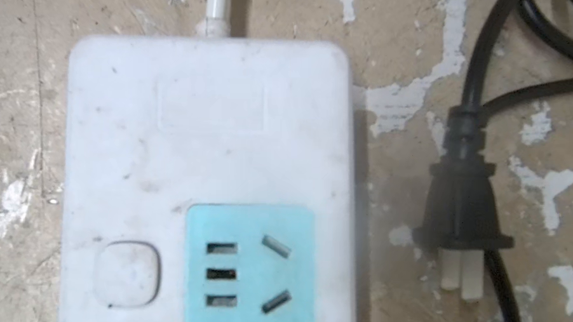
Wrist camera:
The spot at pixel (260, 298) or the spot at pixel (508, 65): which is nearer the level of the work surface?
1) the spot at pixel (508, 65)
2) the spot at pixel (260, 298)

1

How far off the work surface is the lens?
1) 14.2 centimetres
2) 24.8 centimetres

1

